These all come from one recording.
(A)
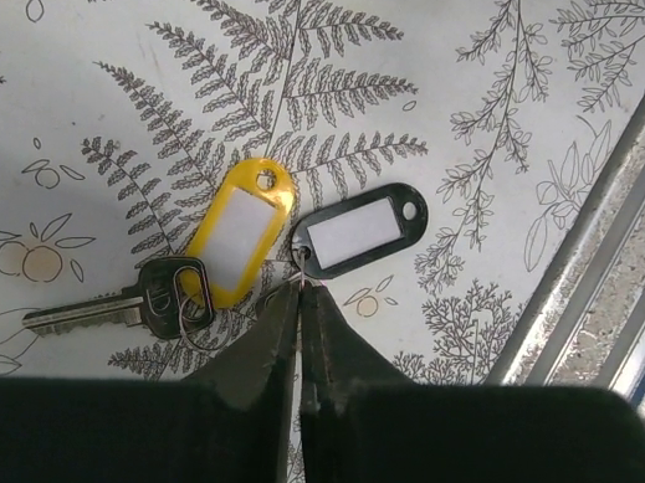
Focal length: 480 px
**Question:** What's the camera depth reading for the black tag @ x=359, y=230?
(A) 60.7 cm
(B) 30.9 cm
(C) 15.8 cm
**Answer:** C

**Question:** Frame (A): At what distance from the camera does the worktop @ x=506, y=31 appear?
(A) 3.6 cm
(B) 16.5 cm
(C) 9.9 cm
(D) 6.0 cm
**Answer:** B

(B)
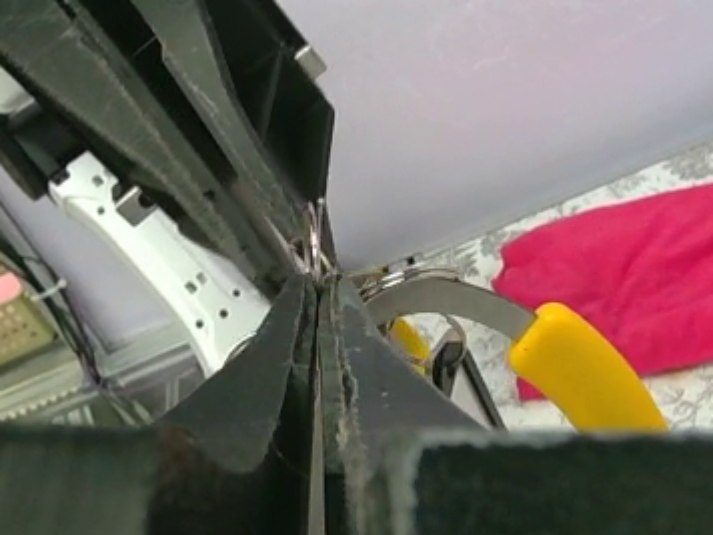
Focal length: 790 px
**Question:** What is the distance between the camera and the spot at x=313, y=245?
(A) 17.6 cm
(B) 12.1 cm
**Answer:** A

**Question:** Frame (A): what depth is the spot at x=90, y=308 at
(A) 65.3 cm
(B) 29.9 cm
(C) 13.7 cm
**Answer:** C

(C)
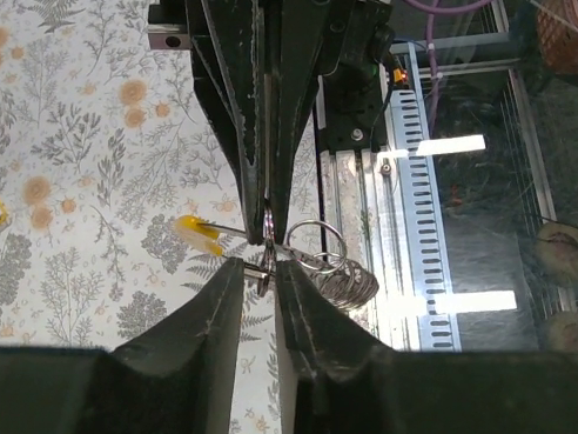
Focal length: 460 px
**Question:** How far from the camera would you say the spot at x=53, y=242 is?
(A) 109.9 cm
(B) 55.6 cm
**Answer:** B

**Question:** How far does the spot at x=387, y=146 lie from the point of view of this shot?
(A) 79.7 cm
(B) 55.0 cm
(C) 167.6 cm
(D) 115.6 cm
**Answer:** B

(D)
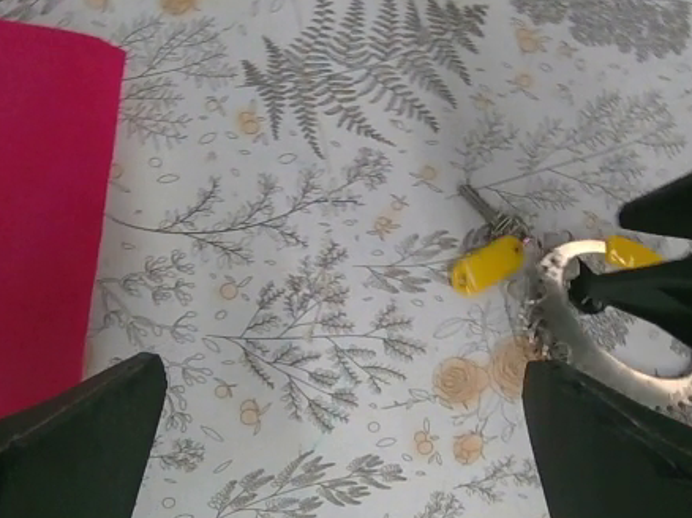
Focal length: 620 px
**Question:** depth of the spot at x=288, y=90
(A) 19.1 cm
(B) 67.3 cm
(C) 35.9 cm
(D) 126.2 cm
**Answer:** C

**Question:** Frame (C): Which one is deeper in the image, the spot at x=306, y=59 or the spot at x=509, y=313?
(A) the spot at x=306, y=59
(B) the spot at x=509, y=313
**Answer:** B

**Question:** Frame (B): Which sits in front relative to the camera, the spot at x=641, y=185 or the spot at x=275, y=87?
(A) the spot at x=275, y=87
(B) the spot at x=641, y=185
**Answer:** A

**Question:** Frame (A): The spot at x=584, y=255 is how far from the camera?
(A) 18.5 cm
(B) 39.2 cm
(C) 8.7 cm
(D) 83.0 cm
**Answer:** A

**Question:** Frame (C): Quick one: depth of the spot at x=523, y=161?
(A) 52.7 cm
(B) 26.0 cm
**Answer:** A

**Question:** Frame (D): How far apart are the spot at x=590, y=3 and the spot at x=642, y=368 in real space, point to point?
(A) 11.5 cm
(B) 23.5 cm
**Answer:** B

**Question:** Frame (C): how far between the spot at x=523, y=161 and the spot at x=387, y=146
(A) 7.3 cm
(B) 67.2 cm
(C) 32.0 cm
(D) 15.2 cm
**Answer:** D

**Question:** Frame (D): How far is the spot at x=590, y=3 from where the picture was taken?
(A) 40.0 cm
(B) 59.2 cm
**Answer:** A

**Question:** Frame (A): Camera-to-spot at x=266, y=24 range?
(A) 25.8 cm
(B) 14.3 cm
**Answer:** B

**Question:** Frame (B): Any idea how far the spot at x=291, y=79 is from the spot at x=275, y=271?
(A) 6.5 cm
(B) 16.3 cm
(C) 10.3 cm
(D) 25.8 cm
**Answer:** A

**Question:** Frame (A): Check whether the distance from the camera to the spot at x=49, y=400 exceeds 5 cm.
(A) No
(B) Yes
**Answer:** A

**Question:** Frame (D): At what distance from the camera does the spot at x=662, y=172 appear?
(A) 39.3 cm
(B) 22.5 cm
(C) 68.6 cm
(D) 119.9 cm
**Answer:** A

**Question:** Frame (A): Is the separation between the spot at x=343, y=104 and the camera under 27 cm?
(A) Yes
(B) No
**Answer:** A

